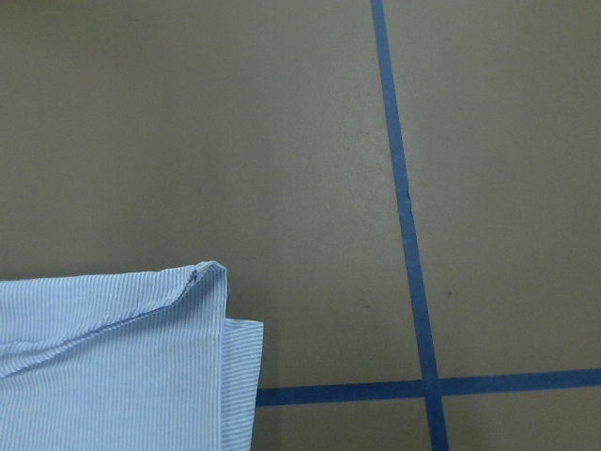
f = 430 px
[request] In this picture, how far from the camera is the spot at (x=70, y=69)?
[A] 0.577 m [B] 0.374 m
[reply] [B] 0.374 m
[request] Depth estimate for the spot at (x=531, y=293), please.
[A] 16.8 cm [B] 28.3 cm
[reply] [B] 28.3 cm
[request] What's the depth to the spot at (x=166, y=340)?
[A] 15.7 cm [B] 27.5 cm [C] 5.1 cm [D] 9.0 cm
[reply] [B] 27.5 cm
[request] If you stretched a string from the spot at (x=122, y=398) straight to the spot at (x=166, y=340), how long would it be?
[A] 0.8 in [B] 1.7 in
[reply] [B] 1.7 in
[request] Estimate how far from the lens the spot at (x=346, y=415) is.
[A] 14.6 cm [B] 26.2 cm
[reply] [B] 26.2 cm
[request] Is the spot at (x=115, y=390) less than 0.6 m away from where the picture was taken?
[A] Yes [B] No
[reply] [A] Yes
